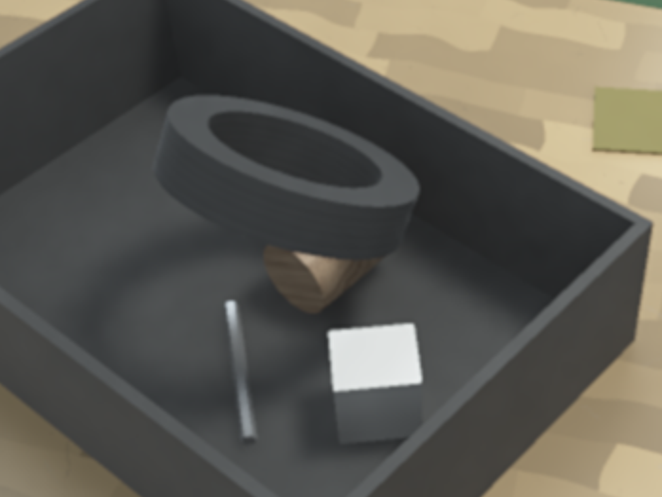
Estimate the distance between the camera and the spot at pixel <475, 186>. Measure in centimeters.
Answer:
60.9 cm
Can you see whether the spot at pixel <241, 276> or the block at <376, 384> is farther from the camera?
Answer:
the spot at pixel <241, 276>
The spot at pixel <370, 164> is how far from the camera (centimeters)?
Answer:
58.8 cm
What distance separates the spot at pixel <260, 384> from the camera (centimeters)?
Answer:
59.0 cm
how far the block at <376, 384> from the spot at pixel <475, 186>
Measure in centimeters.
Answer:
11.7 cm
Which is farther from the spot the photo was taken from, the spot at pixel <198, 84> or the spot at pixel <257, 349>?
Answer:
the spot at pixel <198, 84>
